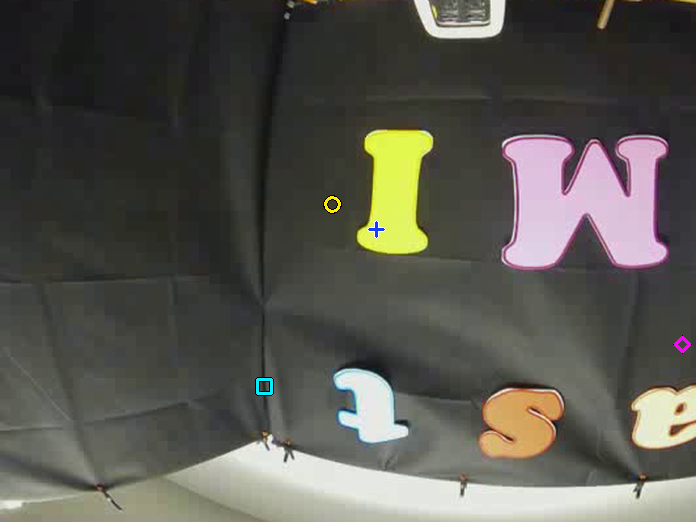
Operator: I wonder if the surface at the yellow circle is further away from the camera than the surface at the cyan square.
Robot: Nope
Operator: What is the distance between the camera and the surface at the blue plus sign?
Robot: Approx. 109.2 cm
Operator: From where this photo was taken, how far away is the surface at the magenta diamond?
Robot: Approx. 80.0 cm
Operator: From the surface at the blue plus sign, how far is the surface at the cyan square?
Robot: Approx. 82.9 cm
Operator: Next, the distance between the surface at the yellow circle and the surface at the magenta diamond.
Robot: Approx. 103.1 cm
